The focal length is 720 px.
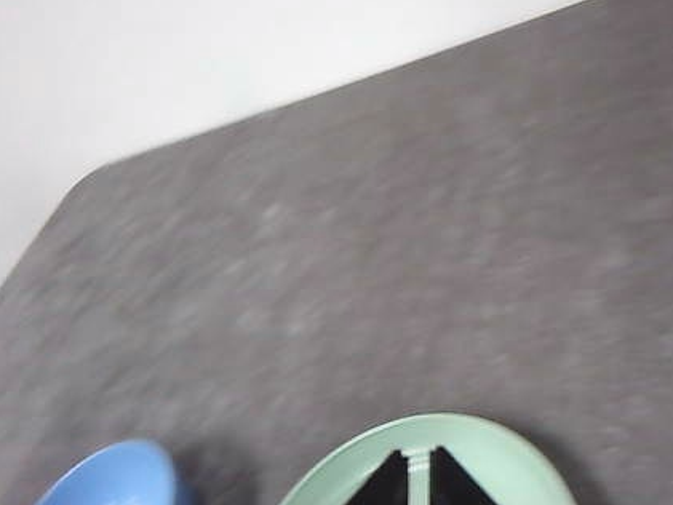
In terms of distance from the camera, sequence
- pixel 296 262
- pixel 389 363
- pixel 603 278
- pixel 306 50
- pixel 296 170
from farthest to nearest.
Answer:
1. pixel 306 50
2. pixel 296 170
3. pixel 296 262
4. pixel 389 363
5. pixel 603 278

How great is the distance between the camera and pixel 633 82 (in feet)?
1.824

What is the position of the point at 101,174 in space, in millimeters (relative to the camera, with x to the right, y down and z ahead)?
(-317, -104, 1037)

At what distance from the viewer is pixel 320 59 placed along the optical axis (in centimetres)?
81.3

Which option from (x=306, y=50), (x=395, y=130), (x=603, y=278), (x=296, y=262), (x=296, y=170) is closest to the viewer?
(x=603, y=278)

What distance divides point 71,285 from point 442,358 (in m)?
0.524

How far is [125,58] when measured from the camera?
0.892 m

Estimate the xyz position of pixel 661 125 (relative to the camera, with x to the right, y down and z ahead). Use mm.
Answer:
(233, -92, 505)

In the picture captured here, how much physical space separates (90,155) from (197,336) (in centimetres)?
48.7

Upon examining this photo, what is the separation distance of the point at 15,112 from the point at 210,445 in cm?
65.3

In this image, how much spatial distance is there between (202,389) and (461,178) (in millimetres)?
271

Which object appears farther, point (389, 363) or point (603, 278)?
point (389, 363)

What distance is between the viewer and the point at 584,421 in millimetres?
378

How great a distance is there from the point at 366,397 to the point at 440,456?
0.371 metres

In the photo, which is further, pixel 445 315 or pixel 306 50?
pixel 306 50

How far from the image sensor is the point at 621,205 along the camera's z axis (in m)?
0.474

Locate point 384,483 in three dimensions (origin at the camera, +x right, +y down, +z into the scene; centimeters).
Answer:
(0.7, 3.4, 10.5)

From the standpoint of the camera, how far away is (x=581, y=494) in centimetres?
35.1

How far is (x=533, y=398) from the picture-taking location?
1.333ft

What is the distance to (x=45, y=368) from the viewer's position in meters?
0.745

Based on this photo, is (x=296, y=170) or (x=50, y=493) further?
(x=296, y=170)

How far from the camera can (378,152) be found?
0.692 meters

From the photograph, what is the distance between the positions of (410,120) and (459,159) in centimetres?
10.7
